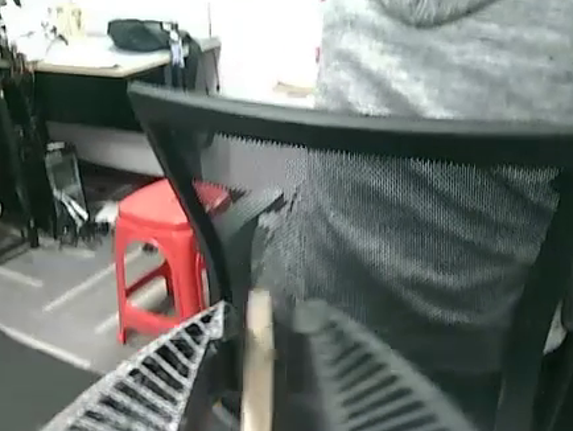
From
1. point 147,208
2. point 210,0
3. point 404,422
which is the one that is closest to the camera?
point 404,422

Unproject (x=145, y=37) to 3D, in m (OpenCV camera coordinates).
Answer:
(-0.479, -0.605, 2.041)

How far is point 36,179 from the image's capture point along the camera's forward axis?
221.6 cm

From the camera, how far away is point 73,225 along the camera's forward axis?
2276 mm

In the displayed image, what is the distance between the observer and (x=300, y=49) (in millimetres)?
2151

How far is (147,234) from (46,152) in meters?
0.841

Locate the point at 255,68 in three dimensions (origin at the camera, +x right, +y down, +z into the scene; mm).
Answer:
(-116, -551, 2240)

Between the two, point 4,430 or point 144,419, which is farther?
point 4,430

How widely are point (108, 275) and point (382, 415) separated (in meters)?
2.034

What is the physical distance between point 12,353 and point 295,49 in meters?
1.770

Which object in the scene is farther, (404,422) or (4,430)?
(4,430)

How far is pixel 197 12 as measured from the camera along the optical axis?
2.233 m

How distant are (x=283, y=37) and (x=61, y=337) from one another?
4.117ft

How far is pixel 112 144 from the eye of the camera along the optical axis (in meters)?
2.408

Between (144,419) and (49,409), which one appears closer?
(144,419)

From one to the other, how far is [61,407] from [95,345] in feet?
4.216

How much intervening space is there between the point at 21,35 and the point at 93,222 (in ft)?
2.313

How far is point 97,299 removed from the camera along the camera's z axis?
6.279 ft

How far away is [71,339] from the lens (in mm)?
1747

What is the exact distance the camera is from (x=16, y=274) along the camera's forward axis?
2051 mm

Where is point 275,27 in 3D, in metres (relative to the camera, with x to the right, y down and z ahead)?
(-0.040, -0.674, 2.150)

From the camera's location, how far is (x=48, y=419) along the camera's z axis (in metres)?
0.494

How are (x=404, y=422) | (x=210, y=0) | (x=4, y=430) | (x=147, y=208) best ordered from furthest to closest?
(x=210, y=0) > (x=147, y=208) > (x=4, y=430) > (x=404, y=422)
